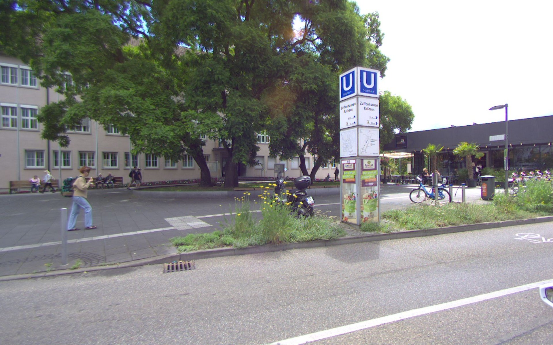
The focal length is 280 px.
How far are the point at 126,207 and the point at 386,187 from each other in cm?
1676

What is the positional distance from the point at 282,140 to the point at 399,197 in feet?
19.9

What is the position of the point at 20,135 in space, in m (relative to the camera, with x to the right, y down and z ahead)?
(-22.29, -3.25, 24.54)

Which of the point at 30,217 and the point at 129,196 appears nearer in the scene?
the point at 30,217

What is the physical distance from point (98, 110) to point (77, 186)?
515cm

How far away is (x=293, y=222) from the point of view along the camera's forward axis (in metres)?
6.92

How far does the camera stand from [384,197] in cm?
1349

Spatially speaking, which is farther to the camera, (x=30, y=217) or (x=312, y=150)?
(x=312, y=150)

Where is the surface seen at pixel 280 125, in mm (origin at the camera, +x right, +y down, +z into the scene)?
(58, -2005, 11933)

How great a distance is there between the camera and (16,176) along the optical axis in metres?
21.4

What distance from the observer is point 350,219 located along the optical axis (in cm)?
750

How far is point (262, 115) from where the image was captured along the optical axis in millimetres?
12271

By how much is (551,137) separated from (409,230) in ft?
69.7

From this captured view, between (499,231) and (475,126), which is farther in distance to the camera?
(475,126)

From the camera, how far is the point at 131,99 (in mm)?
10705

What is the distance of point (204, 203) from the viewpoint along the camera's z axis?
12.0 meters

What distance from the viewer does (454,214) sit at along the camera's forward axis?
8509 millimetres

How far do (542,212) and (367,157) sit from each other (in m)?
7.73

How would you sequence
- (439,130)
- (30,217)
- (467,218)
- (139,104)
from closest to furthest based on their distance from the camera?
(467,218), (30,217), (139,104), (439,130)

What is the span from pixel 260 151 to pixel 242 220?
3130 centimetres

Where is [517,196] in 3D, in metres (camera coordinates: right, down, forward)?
(9.55, 0.83, 11.33)

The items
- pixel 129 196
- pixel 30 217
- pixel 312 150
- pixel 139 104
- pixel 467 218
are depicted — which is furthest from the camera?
pixel 312 150

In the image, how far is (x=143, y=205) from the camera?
11534 millimetres
